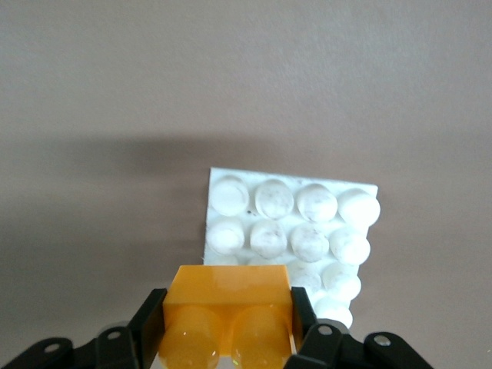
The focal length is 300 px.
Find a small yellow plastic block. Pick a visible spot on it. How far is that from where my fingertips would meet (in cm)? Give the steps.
Where the fingertips would meet: at (229, 300), depth ≈ 16.4 cm
Small yellow plastic block: at (231, 311), depth ≈ 13.8 cm
Ahead = object depth − fingertip depth = 13.8 − 16.4 = -2.6 cm
Right of the fingertips ≈ 0.3 cm
Down from the fingertips ≈ -0.5 cm
Total distance = √(ahead² + right² + down²) = √((-2.6)² + 0.3² + (-0.5)²) = 2.7 cm
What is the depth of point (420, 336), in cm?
27.6
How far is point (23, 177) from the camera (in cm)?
22.3
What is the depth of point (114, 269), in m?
0.248
